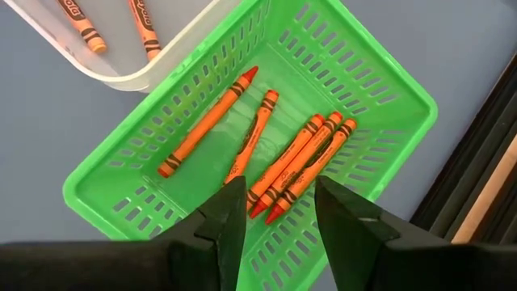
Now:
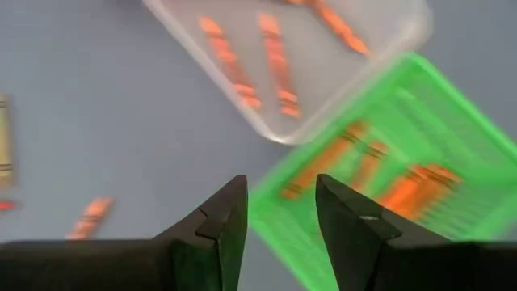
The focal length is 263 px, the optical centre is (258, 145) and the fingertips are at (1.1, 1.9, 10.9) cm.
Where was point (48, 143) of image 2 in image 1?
out of view
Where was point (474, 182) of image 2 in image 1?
[374, 126]
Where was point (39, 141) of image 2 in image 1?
out of view
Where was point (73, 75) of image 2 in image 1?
out of view
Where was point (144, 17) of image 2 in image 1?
out of view
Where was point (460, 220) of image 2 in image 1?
[361, 169]
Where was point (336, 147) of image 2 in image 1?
[223, 102]
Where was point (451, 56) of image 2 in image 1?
out of view
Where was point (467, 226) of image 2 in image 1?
[370, 174]
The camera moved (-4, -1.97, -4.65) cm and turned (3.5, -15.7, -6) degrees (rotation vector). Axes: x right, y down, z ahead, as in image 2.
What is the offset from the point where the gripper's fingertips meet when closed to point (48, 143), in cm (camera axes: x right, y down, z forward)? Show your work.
In image 1: out of view, so can't triangulate
Depth by eye ~ 24.1 cm
Right of the camera ~ -19.5 cm
Down from the camera ~ -0.2 cm
From the fingertips = (right, down, depth) - fingertips = (-19.5, -0.2, 24.1) - (1.1, 1.9, 10.9) = (-20.6, -2.1, 13.2) cm
Between the fingers? no
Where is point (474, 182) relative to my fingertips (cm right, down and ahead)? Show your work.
In image 1: (374, 126)
Lens distortion: small
Corrected for the turn = (374, 126) rotated by (-3.5, 15.7, 6) degrees = (475, 159)
Parallax in y = 159 - 182 = -23 px
Pixels from centre = 159 - 145 = 14 px
Depth = (focal length * move down - pixels from centre * move ahead) / parallax = (263 * (-1.97) - 14 * (-4.65)) / (-23) = (-518.11 - (-65.1)) / (-23) = -453.01 / (-23) = 19.7 cm
Right of the camera ~ 16.4 cm
Down from the camera ~ 2.8 cm
From the fingertips = (right, down, depth) - fingertips = (16.4, 2.8, 19.7) - (1.1, 1.9, 10.9) = (15.3, 0.9, 8.8) cm
Between the fingers? no
